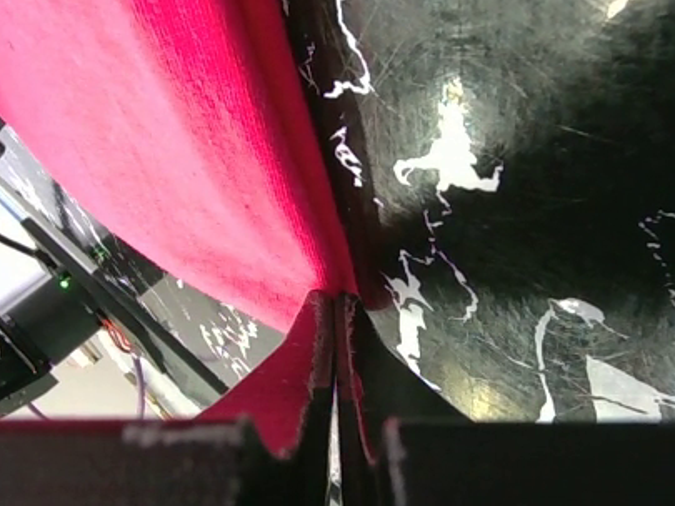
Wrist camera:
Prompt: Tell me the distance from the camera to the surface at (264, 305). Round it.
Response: around 0.17 meters

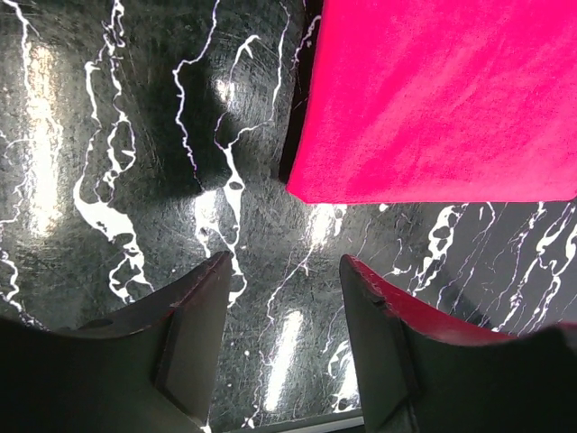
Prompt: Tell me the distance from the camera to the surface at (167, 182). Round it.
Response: around 0.17 meters

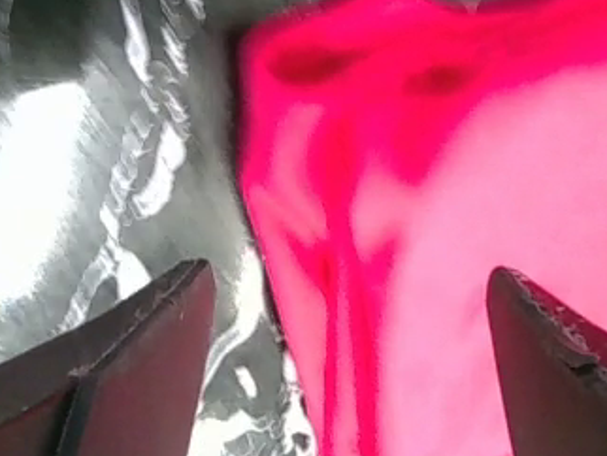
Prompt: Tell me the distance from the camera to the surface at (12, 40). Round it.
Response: around 0.18 meters

